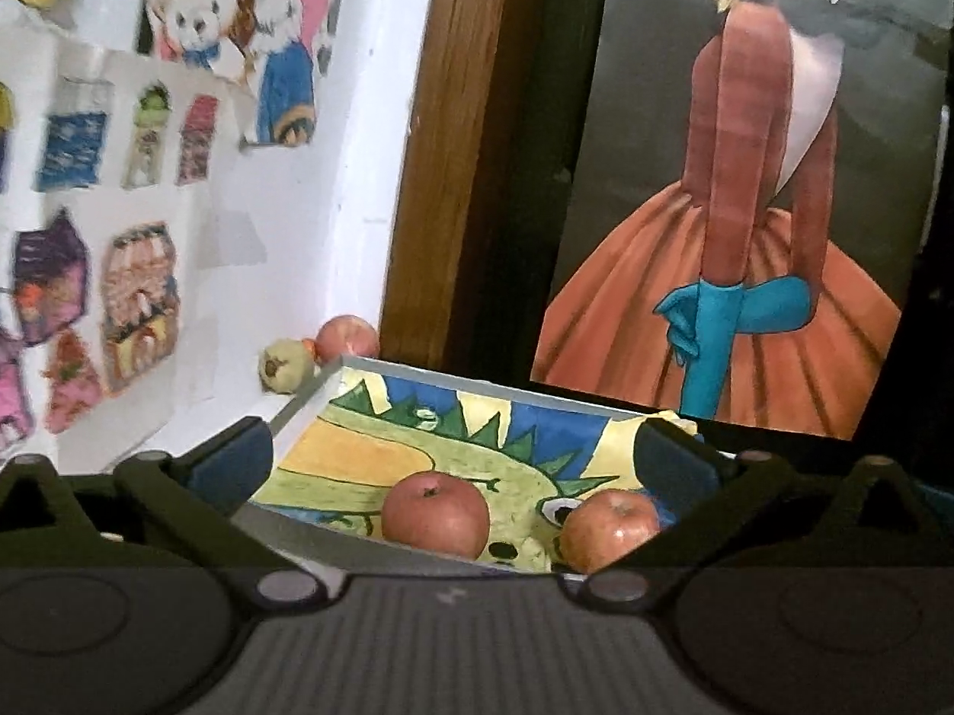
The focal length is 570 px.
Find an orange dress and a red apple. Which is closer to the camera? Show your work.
Orange dress: at (712, 226), depth ~ 75.7 cm
Red apple: at (433, 511), depth ~ 31.9 cm
Depths: 31.9 < 75.7
Closer: red apple
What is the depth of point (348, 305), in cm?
65.3
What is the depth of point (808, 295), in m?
0.749
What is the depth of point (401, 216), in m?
0.614
